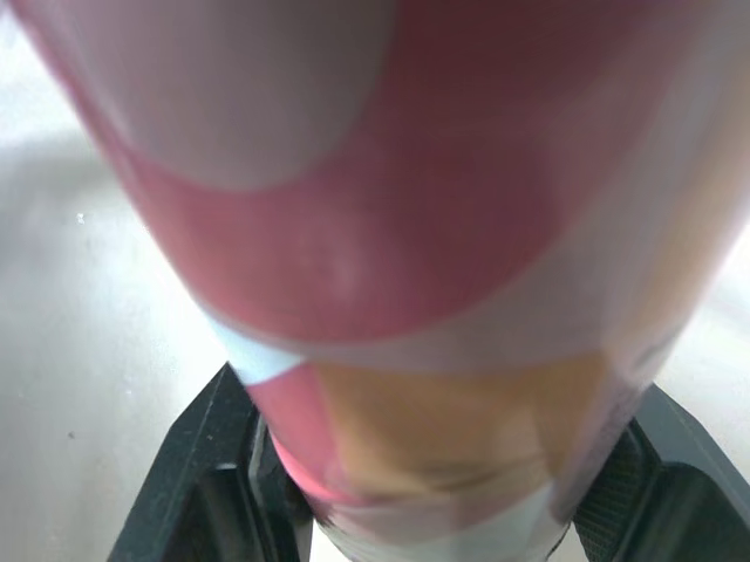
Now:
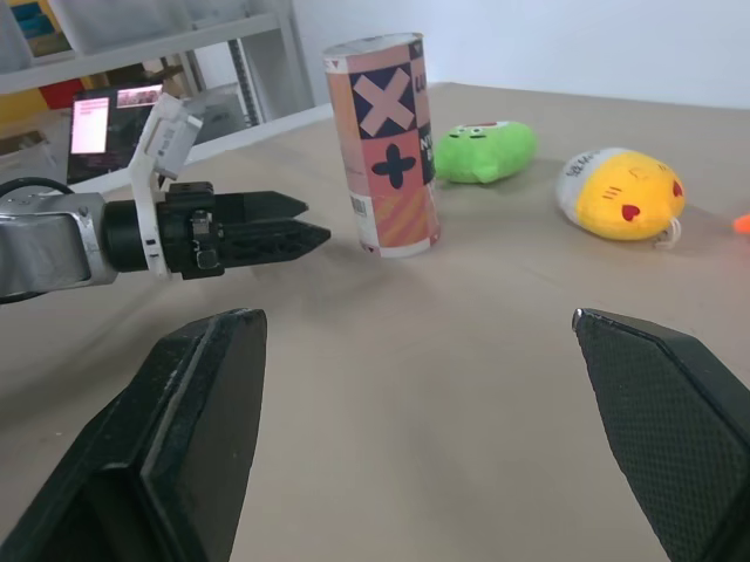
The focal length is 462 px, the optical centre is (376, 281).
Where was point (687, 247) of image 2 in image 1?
out of view
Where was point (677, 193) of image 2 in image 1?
out of view
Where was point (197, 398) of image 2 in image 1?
on the gripper
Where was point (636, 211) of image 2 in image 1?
out of view
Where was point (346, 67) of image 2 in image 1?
out of view
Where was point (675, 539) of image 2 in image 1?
on the gripper
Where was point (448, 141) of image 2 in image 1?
out of view
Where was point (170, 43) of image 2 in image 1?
out of view
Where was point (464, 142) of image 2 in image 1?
out of view
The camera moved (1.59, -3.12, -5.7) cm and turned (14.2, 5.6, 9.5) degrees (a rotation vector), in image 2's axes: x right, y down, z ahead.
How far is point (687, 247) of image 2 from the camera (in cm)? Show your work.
Same point in image 1: out of view, so can't triangulate
Depth by eye: about 28.7 cm
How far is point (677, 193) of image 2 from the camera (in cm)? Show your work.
Same point in image 1: out of view, so can't triangulate
Depth by eye: about 29.5 cm
